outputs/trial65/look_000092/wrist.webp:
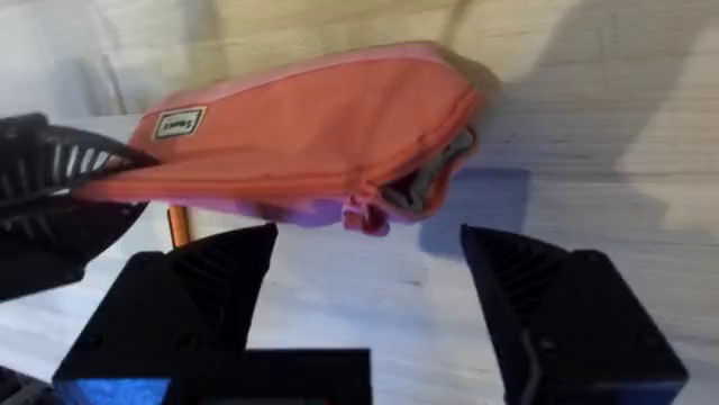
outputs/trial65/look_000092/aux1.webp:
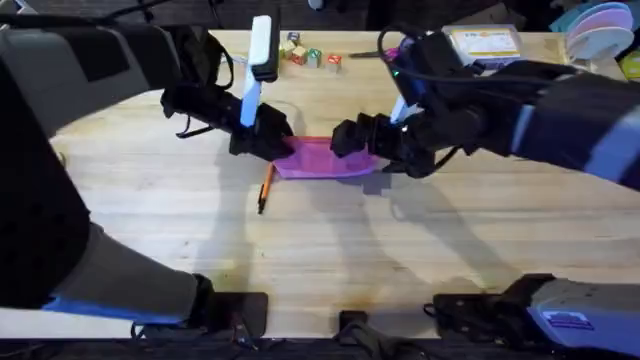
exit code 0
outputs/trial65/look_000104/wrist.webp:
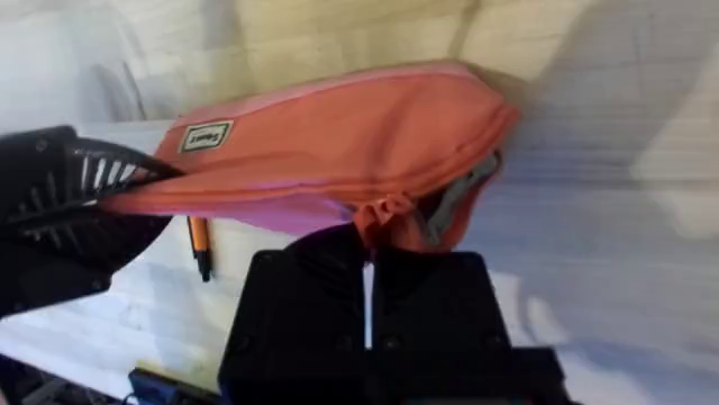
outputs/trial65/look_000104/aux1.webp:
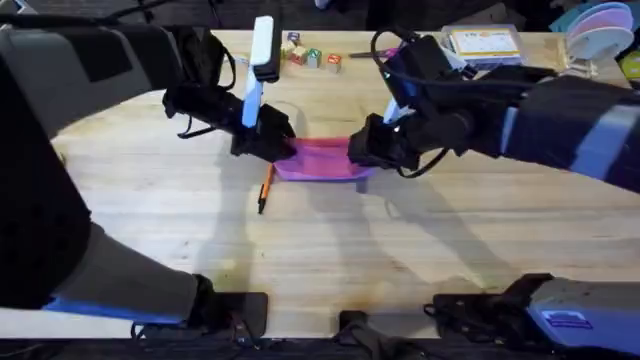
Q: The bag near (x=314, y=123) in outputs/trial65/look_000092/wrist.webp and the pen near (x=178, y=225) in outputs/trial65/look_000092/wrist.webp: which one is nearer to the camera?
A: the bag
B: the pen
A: A
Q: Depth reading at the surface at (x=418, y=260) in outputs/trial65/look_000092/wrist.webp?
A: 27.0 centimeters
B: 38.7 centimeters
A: A
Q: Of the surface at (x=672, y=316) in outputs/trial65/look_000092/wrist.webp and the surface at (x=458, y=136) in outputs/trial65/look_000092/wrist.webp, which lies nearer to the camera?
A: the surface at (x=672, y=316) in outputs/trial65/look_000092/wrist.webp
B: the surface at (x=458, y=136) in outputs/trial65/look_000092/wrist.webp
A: B
